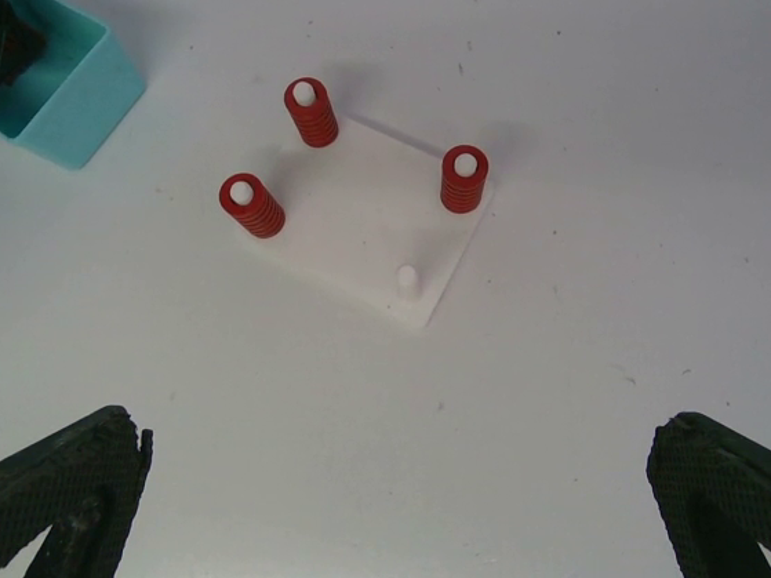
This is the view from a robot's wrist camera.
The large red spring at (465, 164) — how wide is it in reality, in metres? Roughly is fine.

Approximately 0.03 metres.

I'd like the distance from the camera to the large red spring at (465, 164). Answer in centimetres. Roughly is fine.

Approximately 35 centimetres.

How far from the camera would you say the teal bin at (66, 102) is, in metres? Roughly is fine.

Approximately 0.38 metres.

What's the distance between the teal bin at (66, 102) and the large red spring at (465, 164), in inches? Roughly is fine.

Approximately 11 inches.

